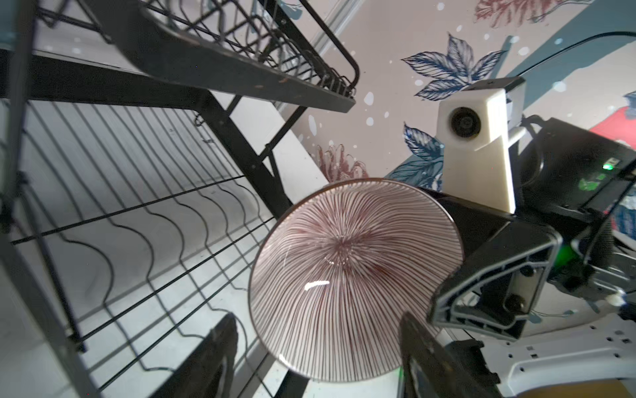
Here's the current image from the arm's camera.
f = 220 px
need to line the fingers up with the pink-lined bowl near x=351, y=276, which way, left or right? right
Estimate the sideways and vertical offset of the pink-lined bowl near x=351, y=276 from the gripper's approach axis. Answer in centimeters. 2.5cm right, 2.7cm down
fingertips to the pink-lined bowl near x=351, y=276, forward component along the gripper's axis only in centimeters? 5.1cm
